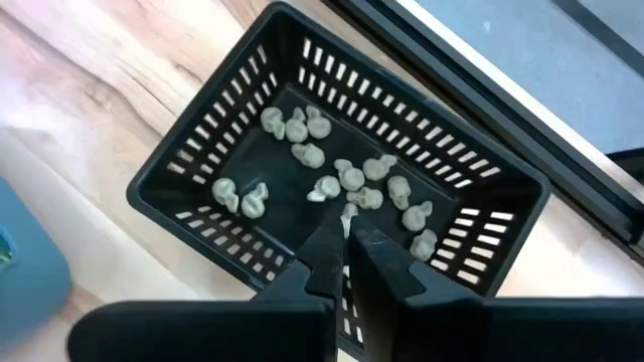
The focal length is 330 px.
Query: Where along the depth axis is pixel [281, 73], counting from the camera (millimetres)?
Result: I'd estimate 183 mm.
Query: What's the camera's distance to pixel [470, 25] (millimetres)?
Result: Looks like 1123 mm.
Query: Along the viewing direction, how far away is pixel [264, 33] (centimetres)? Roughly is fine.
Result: I'd say 15 cm.
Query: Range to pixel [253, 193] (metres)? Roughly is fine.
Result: Somewhere near 0.18 m.
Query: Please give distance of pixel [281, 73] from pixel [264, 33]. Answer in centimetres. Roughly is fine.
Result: 3 cm
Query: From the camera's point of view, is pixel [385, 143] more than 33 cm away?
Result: no
